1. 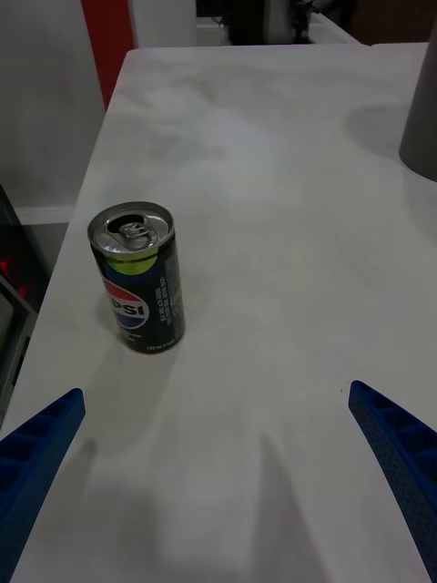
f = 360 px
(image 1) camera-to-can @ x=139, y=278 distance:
0.21 meters
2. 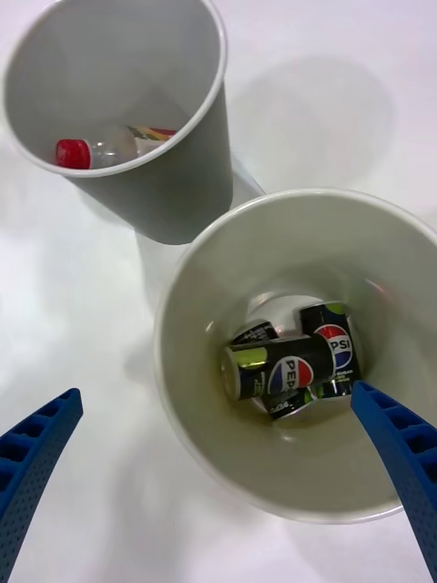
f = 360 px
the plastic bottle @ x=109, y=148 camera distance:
0.41 meters
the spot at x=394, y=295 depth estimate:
0.31 meters
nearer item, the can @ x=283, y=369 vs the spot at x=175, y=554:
the can @ x=283, y=369
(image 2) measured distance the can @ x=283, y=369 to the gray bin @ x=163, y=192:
0.21 meters
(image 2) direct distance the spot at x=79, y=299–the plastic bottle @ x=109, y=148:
0.21 meters
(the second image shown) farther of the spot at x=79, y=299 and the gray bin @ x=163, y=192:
the spot at x=79, y=299
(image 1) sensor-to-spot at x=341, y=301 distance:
0.31 meters
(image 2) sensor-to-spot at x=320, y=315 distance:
0.39 meters
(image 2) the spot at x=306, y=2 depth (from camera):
0.58 meters
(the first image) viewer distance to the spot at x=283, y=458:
0.22 meters
